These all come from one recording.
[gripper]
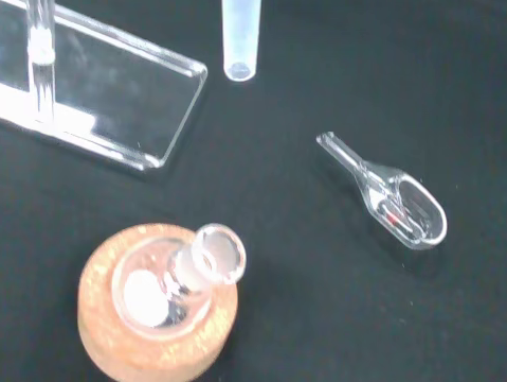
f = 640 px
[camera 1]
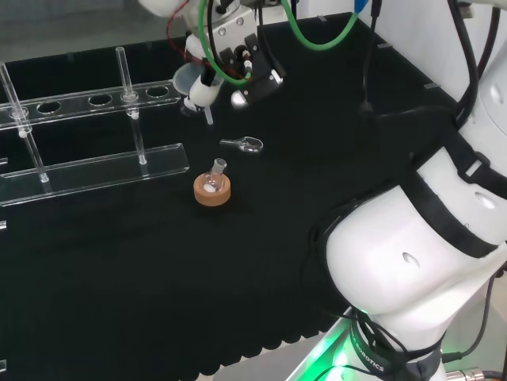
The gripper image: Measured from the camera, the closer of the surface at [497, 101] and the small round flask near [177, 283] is the small round flask near [177, 283].
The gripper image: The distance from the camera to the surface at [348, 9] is 547mm.
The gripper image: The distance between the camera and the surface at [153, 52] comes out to 462mm.
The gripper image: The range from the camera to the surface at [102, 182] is 393mm.
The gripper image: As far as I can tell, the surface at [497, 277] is 425mm from the camera.
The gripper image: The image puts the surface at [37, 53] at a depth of 421mm.
